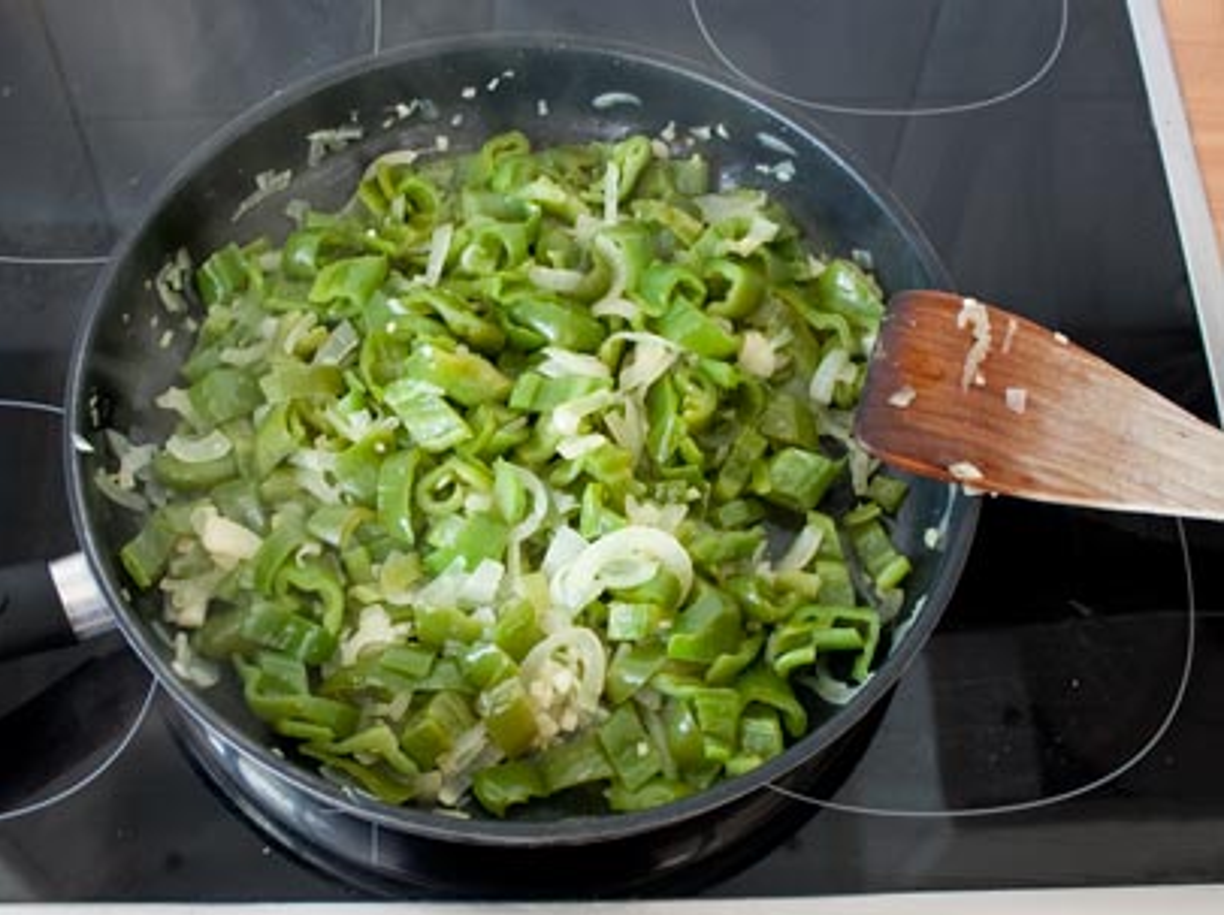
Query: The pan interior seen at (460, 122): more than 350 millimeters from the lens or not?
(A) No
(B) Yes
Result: (B) Yes
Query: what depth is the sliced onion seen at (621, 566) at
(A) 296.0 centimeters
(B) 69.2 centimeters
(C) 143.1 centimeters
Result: (B) 69.2 centimeters
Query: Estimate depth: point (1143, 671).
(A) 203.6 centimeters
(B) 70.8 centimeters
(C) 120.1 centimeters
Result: (B) 70.8 centimeters
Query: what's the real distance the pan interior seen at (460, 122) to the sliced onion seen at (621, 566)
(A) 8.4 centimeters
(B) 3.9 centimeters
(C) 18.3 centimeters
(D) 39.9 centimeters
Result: (C) 18.3 centimeters
